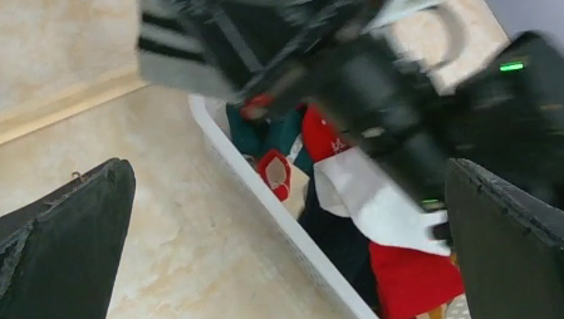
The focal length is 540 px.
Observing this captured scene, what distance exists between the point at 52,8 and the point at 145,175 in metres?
0.214

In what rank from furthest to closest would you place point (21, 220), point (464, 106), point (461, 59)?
point (461, 59) → point (464, 106) → point (21, 220)

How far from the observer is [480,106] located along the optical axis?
265 millimetres

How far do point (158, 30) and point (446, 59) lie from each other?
0.556 metres

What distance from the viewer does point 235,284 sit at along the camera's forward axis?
21.24 inches

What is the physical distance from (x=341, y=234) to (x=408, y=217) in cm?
6.6

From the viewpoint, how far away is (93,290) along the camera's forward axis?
0.407 ft

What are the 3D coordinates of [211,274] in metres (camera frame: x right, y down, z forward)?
(-0.067, 0.108, 0.533)

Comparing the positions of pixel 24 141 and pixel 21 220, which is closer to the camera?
pixel 21 220

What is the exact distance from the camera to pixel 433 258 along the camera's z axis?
525 mm

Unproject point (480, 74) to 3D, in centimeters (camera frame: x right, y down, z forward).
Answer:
(9.9, -4.2, 26.7)

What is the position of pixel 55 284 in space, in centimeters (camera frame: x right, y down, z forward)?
(-4.2, 2.3, 10.4)

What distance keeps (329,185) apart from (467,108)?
28.5 cm

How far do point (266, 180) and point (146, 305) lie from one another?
0.157 meters

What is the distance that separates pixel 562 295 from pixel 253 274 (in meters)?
0.477

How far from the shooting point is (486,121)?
0.266m

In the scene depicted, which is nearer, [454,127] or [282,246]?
[454,127]

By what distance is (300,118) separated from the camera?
0.577 metres

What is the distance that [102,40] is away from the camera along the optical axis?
584 millimetres

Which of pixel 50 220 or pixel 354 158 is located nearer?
pixel 50 220

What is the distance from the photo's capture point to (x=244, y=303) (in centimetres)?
53.5

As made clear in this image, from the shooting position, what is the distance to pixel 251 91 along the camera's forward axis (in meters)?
0.309

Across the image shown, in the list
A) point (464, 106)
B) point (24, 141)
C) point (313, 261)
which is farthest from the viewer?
point (24, 141)
